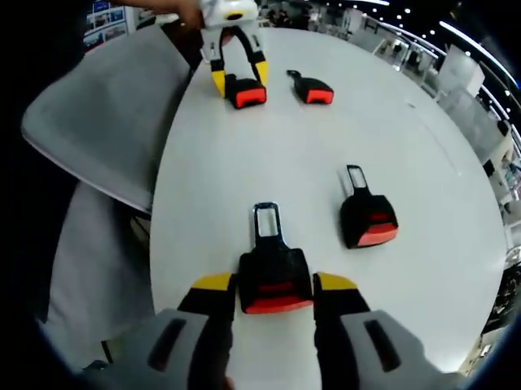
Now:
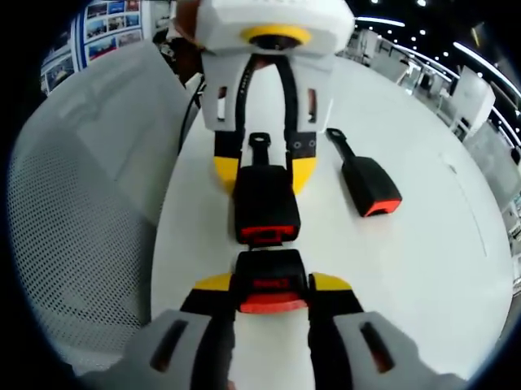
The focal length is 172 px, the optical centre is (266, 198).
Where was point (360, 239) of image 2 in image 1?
[305, 113]
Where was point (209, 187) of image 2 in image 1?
[208, 98]
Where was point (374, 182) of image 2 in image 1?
[311, 84]
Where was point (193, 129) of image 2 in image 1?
[194, 78]
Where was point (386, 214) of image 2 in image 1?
[325, 104]
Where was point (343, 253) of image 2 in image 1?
[293, 117]
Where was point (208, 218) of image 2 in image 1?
[207, 108]
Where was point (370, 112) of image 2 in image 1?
[330, 65]
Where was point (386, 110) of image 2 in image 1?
[347, 65]
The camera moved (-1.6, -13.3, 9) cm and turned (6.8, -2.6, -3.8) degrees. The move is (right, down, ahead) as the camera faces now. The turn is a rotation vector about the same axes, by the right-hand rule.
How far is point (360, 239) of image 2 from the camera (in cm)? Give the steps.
Same point in image 1: (305, 113)
Lens distortion: too large to triangulate
Estimated depth ≈ 14.6 cm
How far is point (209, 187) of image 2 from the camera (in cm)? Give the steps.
Same point in image 1: (208, 98)
Lens distortion: too large to triangulate
Estimated depth ≈ 17.5 cm
